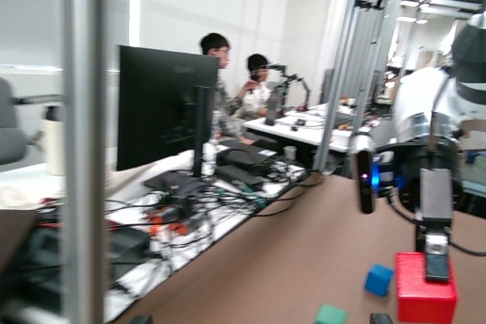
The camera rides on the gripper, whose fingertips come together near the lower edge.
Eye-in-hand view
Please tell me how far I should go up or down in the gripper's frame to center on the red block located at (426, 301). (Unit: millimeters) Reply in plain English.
The gripper's vertical error to the red block located at (426, 301), expressed in its own frame, is 65 mm down.

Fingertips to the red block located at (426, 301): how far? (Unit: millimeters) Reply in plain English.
From the end effector fingertips to the red block located at (426, 301) it is 237 mm.

